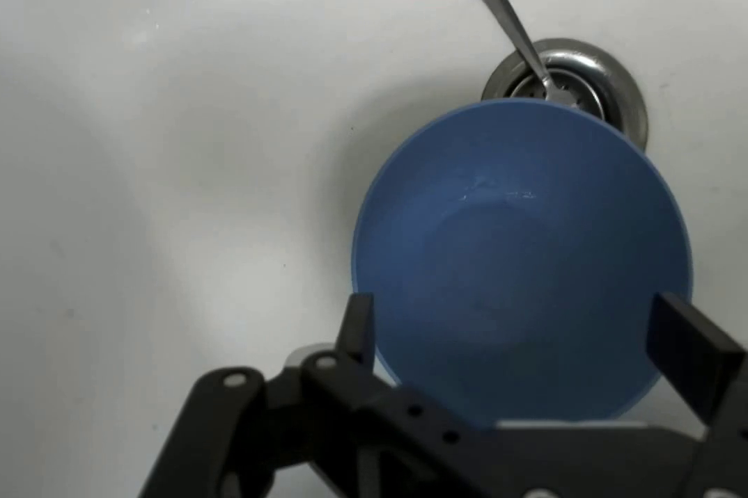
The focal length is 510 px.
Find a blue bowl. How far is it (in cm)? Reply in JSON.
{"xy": [520, 246], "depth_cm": 31.5}
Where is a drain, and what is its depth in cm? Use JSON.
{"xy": [588, 72], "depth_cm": 33.7}
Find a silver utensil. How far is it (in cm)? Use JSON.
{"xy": [505, 20], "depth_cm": 32.9}
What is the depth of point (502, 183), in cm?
31.1
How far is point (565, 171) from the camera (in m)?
0.288
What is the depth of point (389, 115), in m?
0.317
